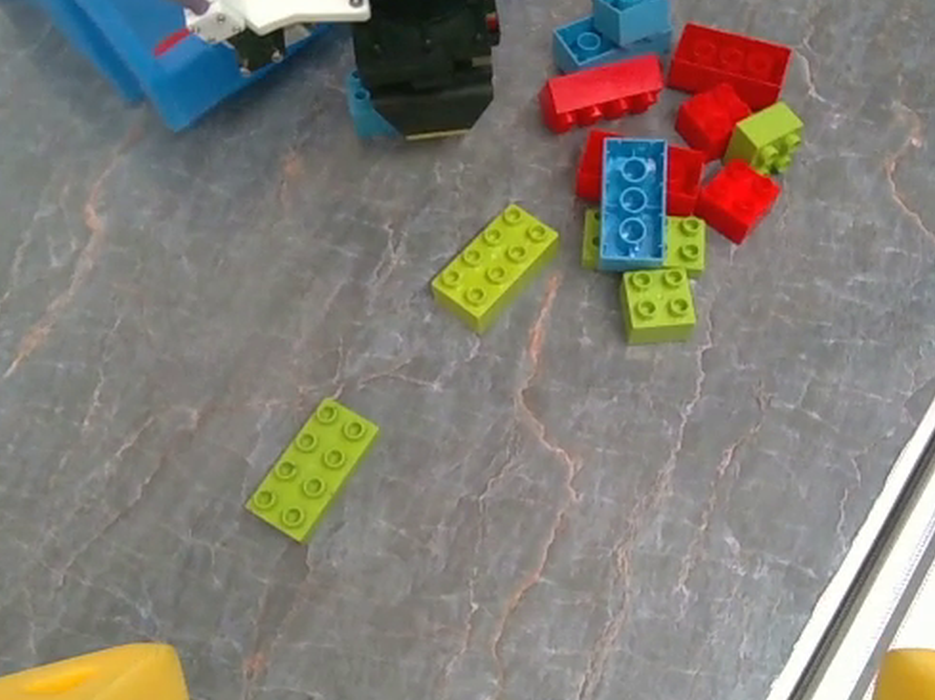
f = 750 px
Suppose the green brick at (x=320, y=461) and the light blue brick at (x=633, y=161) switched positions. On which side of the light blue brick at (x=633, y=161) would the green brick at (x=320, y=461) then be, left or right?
right
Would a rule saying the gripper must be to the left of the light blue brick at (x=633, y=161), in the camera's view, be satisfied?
yes
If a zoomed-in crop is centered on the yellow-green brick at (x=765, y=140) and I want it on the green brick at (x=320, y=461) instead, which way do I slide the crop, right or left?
left
